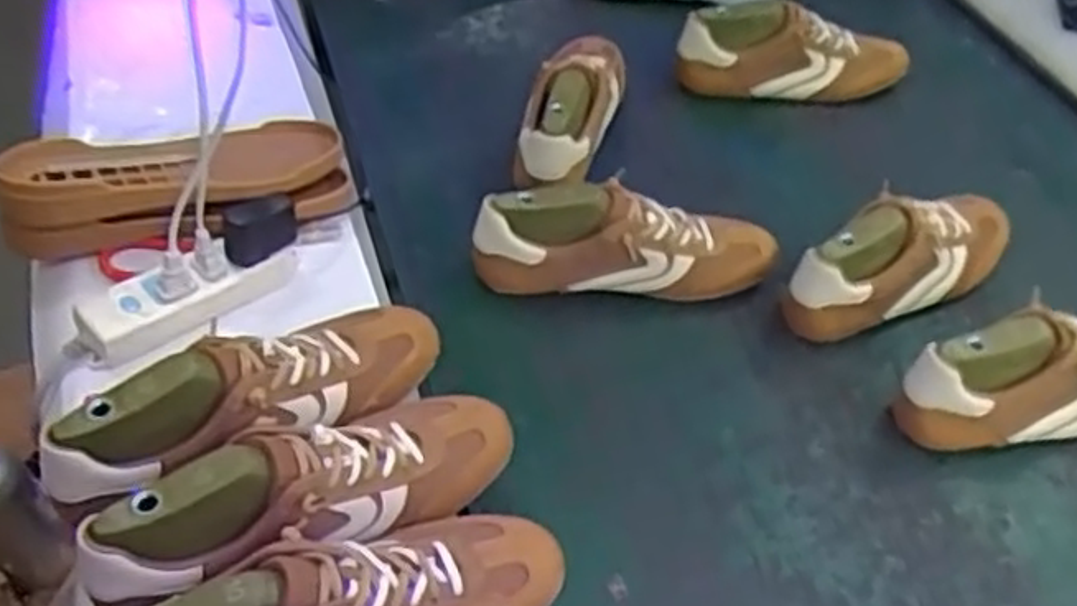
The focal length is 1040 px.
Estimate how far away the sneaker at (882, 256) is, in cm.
94.4
